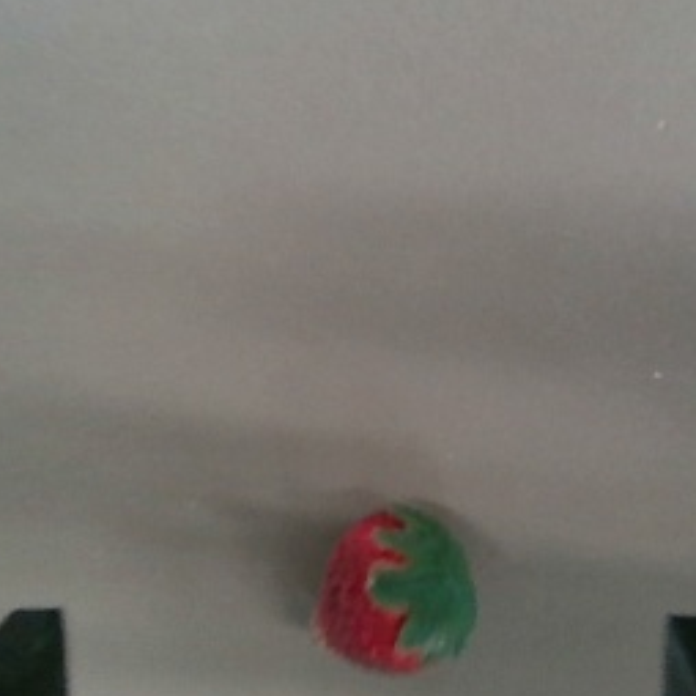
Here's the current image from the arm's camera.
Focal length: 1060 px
Question: need width of the strawberry
[metres] A rough figure will do.
Answer: Roughly 0.03 metres

Question: Please report the distance between the lens and the strawberry. [metres] A rough figure will do.
Answer: Roughly 0.20 metres

